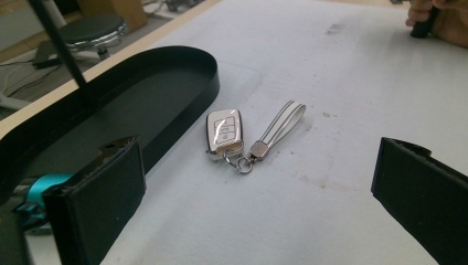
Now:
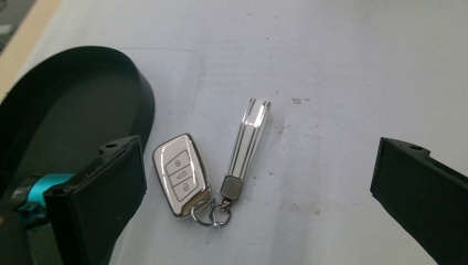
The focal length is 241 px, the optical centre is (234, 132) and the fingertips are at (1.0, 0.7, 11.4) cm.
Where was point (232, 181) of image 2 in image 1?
[261, 145]
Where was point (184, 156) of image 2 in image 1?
[231, 119]
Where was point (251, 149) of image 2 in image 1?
[281, 129]
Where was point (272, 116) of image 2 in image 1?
[304, 118]
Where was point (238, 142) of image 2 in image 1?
[273, 124]
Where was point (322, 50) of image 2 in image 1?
[356, 90]
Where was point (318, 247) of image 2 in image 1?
[316, 210]
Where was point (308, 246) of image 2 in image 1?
[308, 207]
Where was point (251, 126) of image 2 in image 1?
[286, 114]
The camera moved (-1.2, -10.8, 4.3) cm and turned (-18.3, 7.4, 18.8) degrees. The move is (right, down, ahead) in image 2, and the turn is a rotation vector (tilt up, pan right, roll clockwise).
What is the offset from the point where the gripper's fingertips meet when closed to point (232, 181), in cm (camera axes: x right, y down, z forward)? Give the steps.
Match in image 1: (261, 145)
Lens distortion: small
With the camera's turn undone = (261, 145) rotated by (18.3, -7.4, -18.8) degrees = (220, 63)
Disparity in y = 63 - 181 = -118 px
Pixels from centre = 63 - 132 = -69 px
Depth = (focal length * move down - pixels from centre * move ahead) / disparity = (241 * (-10.8) - (-69) * 4.3) / (-118) = (-2602.8 - (-296.7)) / (-118) = -2306.1 / (-118) = 19.5 cm
Right of the camera = (x - centre x) * depth / focal length = (232 - 234) * 19.5 / 241 = -0.2 cm
Down from the camera = (y - centre y) * depth / focal length = (181 - 132) * 19.5 / 241 = 4.0 cm
From the fingertips = (right, down, depth) - fingertips = (-0.2, 4.0, 19.5) - (1.0, 0.7, 11.4) = (-1.2, 3.3, 8.1) cm
Is that point where the fingertips would close? no
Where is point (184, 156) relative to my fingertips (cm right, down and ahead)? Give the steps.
Match in image 1: (231, 119)
Lens distortion: small
With the camera's turn undone = (231, 119) rotated by (18.3, -7.4, -18.8) degrees = (181, 46)
Disparity in y = 46 - 156 = -110 px
Pixels from centre = 46 - 132 = -86 px
Depth = (focal length * move down - pixels from centre * move ahead) / disparity = (241 * (-10.8) - (-86) * 4.3) / (-110) = (-2602.8 - (-369.8)) / (-110) = -2233 / (-110) = 20.3 cm
Right of the camera = (x - centre x) * depth / focal length = (184 - 234) * 20.3 / 241 = -4.2 cm
Down from the camera = (y - centre y) * depth / focal length = (156 - 132) * 20.3 / 241 = 2.0 cm
From the fingertips = (right, down, depth) - fingertips = (-4.2, 2.0, 20.3) - (1.0, 0.7, 11.4) = (-5.2, 1.3, 8.9) cm
Is that point where the fingertips would close? no
